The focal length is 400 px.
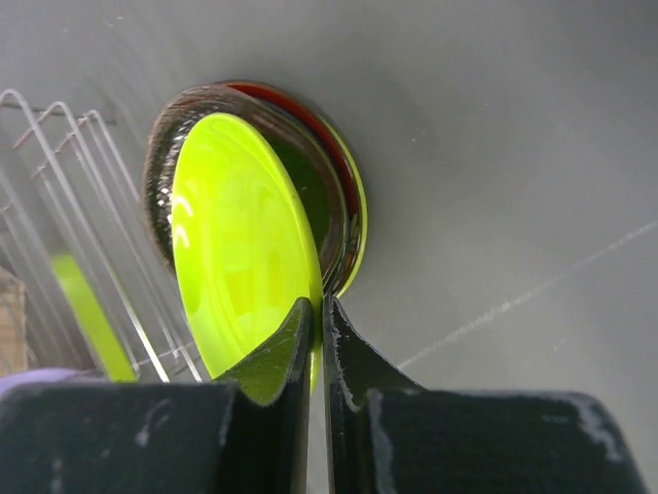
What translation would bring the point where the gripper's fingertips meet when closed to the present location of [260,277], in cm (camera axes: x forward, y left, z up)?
(5.7, 3.1, 0.6)

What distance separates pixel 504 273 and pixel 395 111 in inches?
4.30

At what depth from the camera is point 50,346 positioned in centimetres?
47.3

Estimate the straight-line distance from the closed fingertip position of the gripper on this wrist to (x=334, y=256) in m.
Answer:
0.082

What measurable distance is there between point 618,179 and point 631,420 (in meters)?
0.130

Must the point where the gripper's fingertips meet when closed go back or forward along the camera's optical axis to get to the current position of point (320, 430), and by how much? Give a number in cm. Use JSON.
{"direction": "back", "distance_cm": 3.6}

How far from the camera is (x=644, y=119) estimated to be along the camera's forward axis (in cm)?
18.0

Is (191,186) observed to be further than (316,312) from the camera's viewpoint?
Yes

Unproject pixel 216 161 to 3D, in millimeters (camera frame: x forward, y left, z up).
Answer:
(205, 57, 46)

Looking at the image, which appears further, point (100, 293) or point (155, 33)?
point (100, 293)

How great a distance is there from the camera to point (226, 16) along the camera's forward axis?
0.258m

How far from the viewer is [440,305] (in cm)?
24.5

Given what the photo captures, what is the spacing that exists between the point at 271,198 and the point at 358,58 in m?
0.105

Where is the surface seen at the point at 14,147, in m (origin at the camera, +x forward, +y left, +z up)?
(0.401, 0.316, 0.103)

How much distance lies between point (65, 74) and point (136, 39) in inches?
3.66

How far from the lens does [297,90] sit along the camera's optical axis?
25.0 cm

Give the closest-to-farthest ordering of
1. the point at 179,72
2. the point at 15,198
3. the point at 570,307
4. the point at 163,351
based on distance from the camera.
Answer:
the point at 570,307, the point at 179,72, the point at 163,351, the point at 15,198

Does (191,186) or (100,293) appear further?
(100,293)

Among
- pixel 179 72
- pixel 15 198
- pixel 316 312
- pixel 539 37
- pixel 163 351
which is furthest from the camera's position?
pixel 15 198

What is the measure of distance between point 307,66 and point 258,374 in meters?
0.212

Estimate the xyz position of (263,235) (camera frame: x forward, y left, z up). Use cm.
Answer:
(19.9, 3.2, 0.7)

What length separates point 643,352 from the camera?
0.668ft

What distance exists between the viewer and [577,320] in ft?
0.699

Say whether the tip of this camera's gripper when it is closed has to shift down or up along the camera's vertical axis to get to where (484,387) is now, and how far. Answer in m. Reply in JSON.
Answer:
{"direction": "down", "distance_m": 0.064}

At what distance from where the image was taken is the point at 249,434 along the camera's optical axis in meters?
0.037

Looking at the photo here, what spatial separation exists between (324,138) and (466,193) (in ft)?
0.275

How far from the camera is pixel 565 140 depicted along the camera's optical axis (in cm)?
19.5
